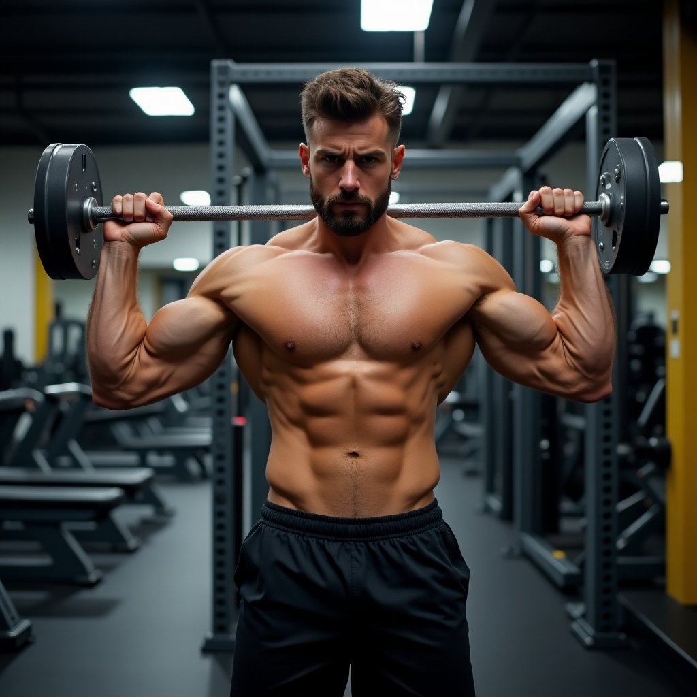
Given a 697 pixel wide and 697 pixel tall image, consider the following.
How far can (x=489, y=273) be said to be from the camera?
1359mm

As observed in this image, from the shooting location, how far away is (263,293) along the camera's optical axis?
1.31 m

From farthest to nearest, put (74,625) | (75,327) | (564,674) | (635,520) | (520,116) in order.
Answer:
(75,327)
(520,116)
(635,520)
(74,625)
(564,674)

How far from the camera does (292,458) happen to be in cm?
129

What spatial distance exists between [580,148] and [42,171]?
7550 millimetres

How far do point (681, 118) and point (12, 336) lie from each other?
5.27 meters

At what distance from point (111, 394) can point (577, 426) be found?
2.96m

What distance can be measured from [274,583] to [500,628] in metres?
1.75

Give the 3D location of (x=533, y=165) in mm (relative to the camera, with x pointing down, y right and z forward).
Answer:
(-827, 836, 3328)

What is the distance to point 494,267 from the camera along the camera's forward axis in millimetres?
1378

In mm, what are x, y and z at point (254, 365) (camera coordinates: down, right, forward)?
(32, -174, 1370)

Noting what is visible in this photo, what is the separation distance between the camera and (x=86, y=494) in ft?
10.7

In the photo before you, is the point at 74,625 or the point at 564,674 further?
the point at 74,625

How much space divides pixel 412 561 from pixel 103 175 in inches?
309

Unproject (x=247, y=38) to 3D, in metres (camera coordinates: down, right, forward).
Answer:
(-2.45, -0.80, 5.82)

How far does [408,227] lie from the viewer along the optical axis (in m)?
1.46

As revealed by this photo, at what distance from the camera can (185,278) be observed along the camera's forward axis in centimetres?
1294

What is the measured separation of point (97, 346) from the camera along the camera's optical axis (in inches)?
49.9

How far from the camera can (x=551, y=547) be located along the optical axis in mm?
3504

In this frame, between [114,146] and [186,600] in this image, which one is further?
[114,146]

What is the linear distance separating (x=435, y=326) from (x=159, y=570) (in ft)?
8.69

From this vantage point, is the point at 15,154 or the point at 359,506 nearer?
the point at 359,506

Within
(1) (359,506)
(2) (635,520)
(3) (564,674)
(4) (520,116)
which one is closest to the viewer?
(1) (359,506)
